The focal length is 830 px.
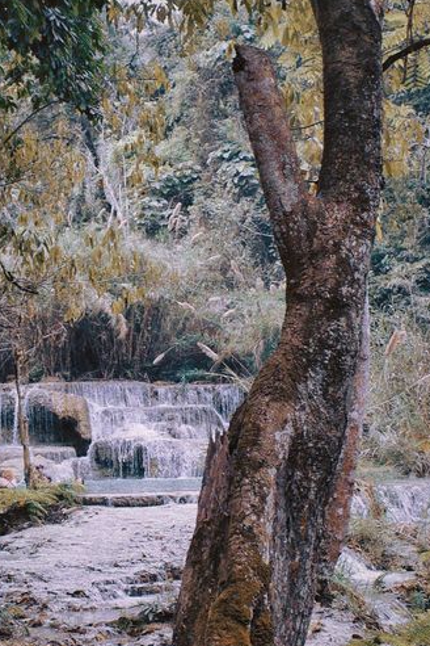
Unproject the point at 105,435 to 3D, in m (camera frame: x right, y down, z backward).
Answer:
(-2.94, 3.01, -21.81)

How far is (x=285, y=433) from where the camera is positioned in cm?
334

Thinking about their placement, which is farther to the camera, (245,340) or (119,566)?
(245,340)

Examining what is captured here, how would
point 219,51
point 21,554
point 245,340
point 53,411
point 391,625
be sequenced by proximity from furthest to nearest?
1. point 219,51
2. point 245,340
3. point 53,411
4. point 21,554
5. point 391,625

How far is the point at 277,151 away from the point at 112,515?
11.5 meters

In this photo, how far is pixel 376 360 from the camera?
18111mm

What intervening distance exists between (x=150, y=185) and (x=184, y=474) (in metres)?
15.7

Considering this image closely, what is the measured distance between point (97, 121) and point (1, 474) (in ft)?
37.6

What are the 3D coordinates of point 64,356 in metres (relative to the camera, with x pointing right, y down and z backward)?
(-4.93, 1.11, -26.82)

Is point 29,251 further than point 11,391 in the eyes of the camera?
No

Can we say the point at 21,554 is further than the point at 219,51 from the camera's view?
No

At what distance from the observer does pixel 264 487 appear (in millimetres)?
3198

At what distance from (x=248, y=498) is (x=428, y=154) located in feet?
41.4

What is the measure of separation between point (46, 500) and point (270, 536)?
39.1 ft

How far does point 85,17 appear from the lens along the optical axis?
286 inches

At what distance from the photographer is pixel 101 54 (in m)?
7.96

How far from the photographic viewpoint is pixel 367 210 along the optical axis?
151 inches

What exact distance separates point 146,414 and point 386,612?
14825 mm

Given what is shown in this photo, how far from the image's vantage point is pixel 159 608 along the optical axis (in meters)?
8.06

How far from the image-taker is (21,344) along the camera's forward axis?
1671cm

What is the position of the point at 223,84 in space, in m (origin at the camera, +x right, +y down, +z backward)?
(0.28, -9.33, -33.65)

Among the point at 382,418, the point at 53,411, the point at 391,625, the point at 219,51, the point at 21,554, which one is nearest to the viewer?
the point at 391,625

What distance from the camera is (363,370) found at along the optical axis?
9.07 meters
